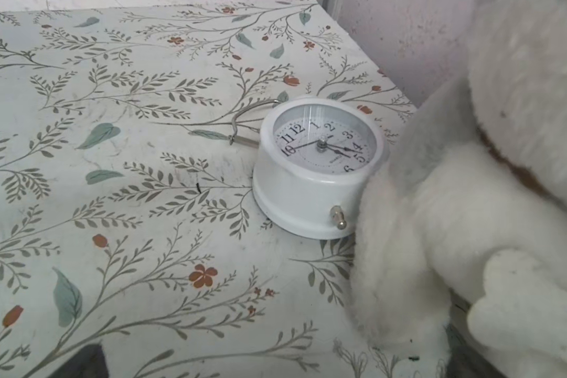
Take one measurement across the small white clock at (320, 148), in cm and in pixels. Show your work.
Actual span ≈ 9.1 cm
Edge pixels: (284, 229), (341, 102)
Span in pixels = sqrt((341 - 284)^2 + (229 - 102)^2) = 139 px
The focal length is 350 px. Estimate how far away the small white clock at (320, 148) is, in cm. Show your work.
Distance = focal length * actual span / span in pixels = 350 * 9.1 / 139 = 22.9 cm
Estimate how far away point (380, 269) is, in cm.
16.0
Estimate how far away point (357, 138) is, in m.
0.23
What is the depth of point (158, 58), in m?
0.34
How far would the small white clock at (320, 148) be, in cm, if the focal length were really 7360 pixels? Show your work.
Distance = focal length * actual span / span in pixels = 7360 * 9.1 / 139 = 481.8 cm
